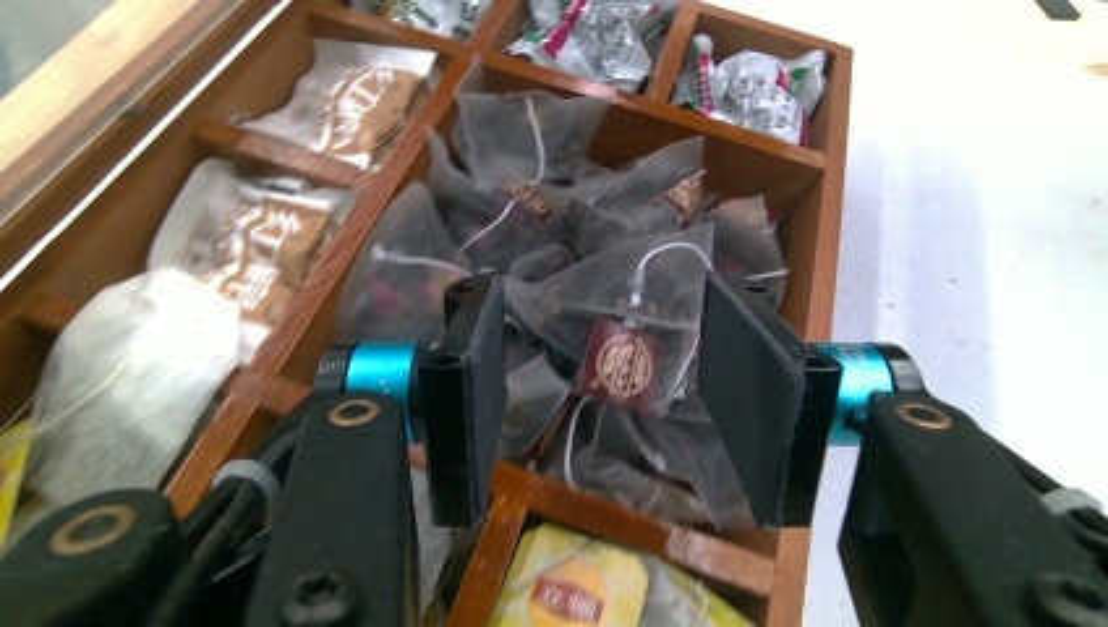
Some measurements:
gripper aperture needed for the red tag near (618, 377)? (Unit: metres) A rough figure will do. Answer in a sentence. Answer: My estimate is 0.02 m.
From where this photo was taken, how far away is the red tag near (618, 377)? (Unit: metres) A rough figure will do. Tell me briefly. Answer: Roughly 0.14 m from the viewpoint.
Quick one: depth of the wooden box? (Unit: metres) A rough figure will do. Tell me briefly. Answer: Roughly 0.14 m from the viewpoint.
